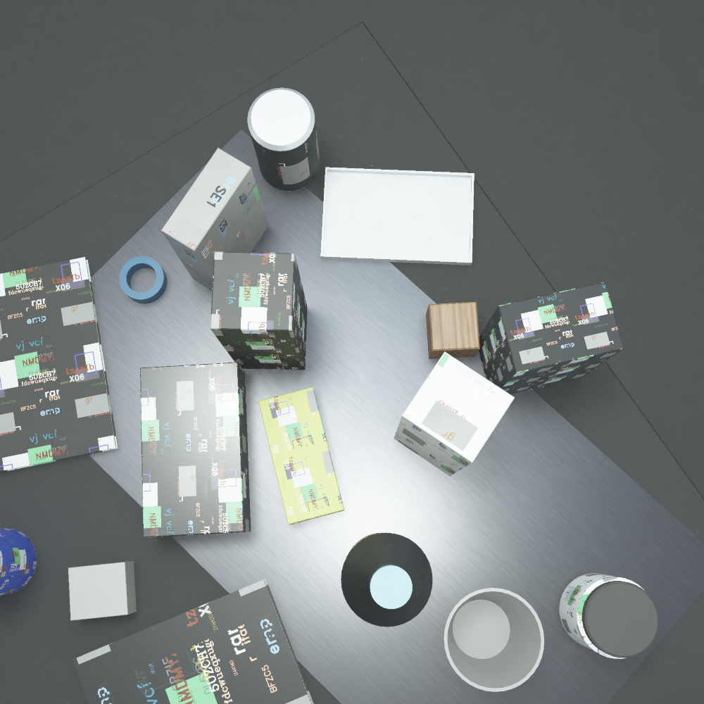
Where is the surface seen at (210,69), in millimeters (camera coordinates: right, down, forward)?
(-255, -512, 1752)

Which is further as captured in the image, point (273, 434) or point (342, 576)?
point (273, 434)

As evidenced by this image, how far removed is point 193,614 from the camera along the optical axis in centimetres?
95.3

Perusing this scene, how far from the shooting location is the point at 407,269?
1041mm

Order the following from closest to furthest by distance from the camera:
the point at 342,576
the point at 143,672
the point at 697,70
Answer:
the point at 342,576 → the point at 143,672 → the point at 697,70

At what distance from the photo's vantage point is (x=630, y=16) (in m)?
1.764

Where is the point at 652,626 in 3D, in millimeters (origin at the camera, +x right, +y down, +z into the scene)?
(270, 247, 869)

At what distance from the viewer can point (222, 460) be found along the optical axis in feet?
3.091

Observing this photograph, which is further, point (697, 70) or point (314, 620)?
point (697, 70)

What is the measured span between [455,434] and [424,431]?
0.99 inches

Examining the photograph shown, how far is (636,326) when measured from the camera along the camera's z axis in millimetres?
1659

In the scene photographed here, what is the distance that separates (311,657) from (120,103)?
114.3cm

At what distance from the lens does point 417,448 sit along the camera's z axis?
0.949 m

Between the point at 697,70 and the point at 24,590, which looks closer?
the point at 24,590

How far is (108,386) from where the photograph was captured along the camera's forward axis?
3.344 ft

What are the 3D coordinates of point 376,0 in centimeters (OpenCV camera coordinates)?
(4.6, -64.5, 177.4)

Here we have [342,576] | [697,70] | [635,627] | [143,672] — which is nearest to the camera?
[342,576]

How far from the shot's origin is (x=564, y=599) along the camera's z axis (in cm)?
95.5

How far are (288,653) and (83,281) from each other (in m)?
0.440

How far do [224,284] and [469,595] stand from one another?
359 millimetres

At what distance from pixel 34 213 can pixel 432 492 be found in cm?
103.1

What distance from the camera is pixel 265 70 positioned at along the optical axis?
1.750m

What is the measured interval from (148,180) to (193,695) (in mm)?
540
